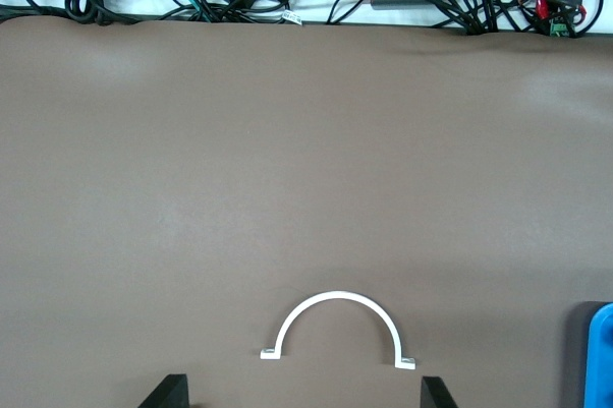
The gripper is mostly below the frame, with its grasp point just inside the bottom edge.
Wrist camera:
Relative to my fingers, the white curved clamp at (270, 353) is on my left.
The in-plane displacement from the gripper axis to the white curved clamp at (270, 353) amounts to 7cm left and 10cm down.
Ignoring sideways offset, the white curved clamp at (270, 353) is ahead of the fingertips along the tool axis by 33cm.
